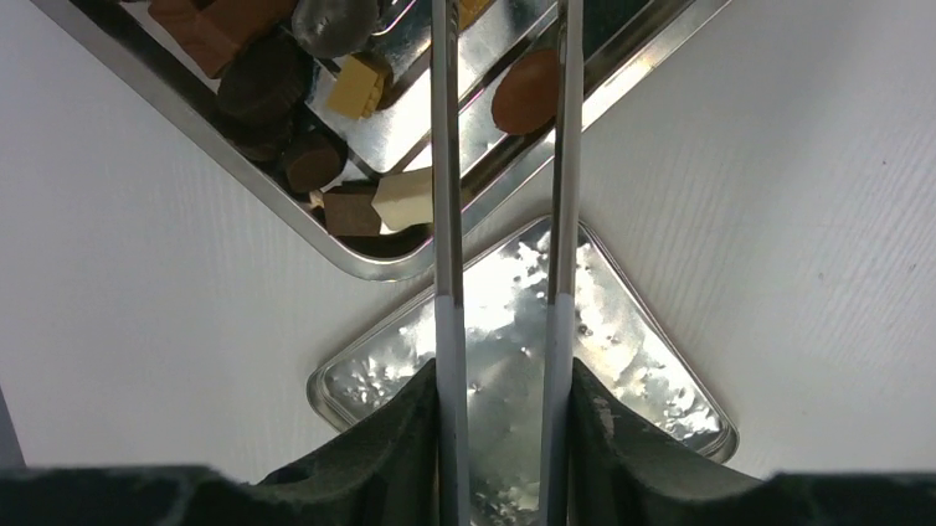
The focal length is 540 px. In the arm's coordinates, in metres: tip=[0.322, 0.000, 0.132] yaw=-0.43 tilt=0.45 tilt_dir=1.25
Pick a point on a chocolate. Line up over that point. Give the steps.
Chocolate: pixel (524, 108)
Going straight down, the gripper lands at: (520, 233)
Offset right in the image ≈ 0.003 m
Offset up in the image ≈ 0.059 m
Image right, in the arm's axes = (cos(yaw), sin(yaw)) = (cos(-0.43), sin(-0.43)) = (0.909, -0.417)
Image up, in the arm's axes = (-sin(yaw), cos(yaw)) = (0.417, 0.909)
Move = offset right × image right + offset up × image up = 0.003 × (0.909, -0.417) + 0.059 × (0.417, 0.909) = (0.027, 0.052) m
Target = tip + move = (0.322, 0.000) + (0.027, 0.052) = (0.349, 0.052) m
Distance to move = √(0.027² + 0.052²) = 0.059 m
Already lined up (within 0.02 m)? 0.059 ≥ 0.02, so no
